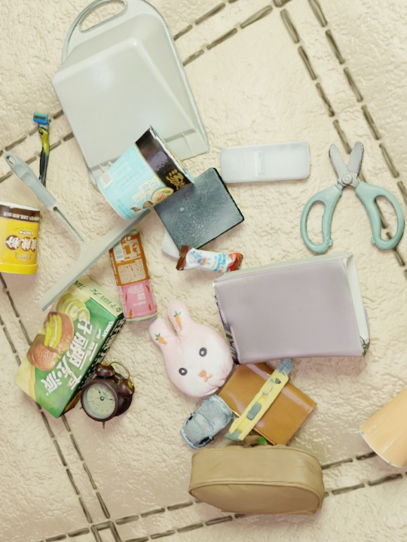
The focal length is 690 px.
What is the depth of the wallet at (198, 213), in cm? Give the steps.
Endpoints: (167, 231), (229, 192)
Real size: about 11.5 cm
Size in pixels = sqrt((229 - 167)^2 + (231 - 192)^2) = 73 px
Distance = focal length * real size / size in pixels = 690 * 11.5 / 73 = 108.7 cm
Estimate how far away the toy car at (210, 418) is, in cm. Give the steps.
Endpoints: (184, 441), (226, 403)
Real size: about 9.2 cm
Size in pixels = sqrt((226 - 184)^2 + (441 - 403)^2) = 57 px
Distance = focal length * real size / size in pixels = 690 * 9.2 / 57 = 111.4 cm
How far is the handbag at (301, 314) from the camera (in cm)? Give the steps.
Endpoints: (223, 325), (362, 302)
Real size: about 20.7 cm
Size in pixels = sqrt((362 - 223)^2 + (325 - 302)^2) = 141 px
Distance = focal length * real size / size in pixels = 690 * 20.7 / 141 = 101.3 cm
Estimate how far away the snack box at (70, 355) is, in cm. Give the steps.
Endpoints: (103, 293), (35, 402)
Real size: about 22.7 cm
Size in pixels = sqrt((103 - 35)^2 + (402 - 293)^2) = 128 px
Distance = focal length * real size / size in pixels = 690 * 22.7 / 128 = 122.4 cm
